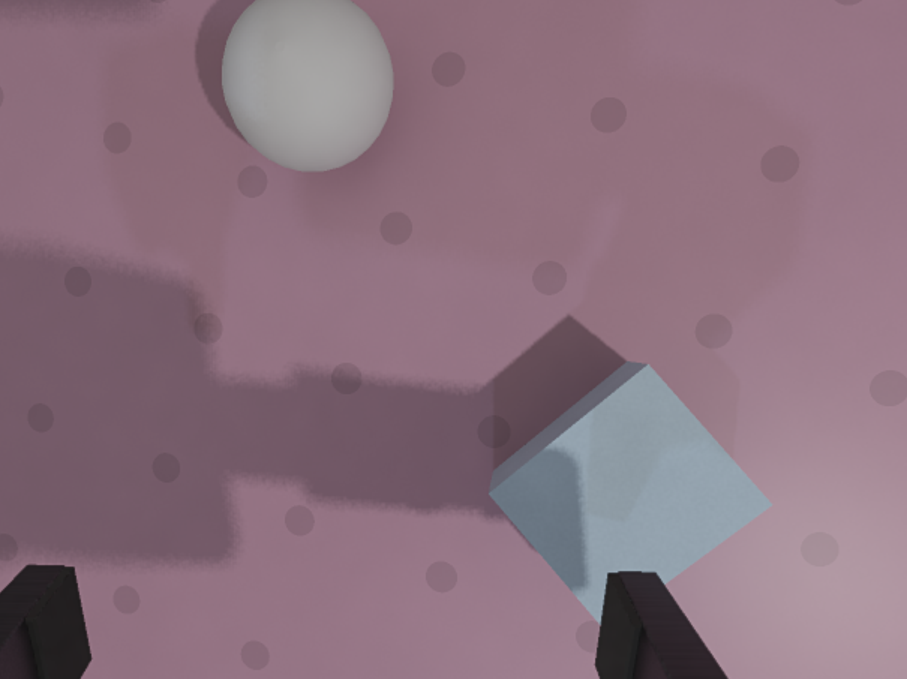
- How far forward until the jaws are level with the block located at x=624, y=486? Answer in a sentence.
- Along where the gripper points, the separation between its tips and the block located at x=624, y=486 is 3.1 cm.
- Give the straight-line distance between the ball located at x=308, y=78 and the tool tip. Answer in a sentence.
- Distance from the claw tips to the ball located at x=308, y=78 is estimated at 10.8 cm.
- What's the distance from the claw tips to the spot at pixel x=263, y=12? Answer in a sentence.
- From the fingertips, the distance to the spot at pixel x=263, y=12 comes to 12.3 cm.
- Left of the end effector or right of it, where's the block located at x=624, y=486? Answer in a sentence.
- Aligning the TCP with the block located at x=624, y=486 requires a shift to the right.
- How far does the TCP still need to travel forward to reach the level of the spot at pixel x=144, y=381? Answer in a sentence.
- Along the tool axis, the spot at pixel x=144, y=381 sits beyond the tool tip by 8.4 cm.
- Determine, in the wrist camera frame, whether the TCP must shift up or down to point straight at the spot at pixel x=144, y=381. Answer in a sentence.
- To aim directly at the spot at pixel x=144, y=381, the end effector must shift, in its own camera frame, up.
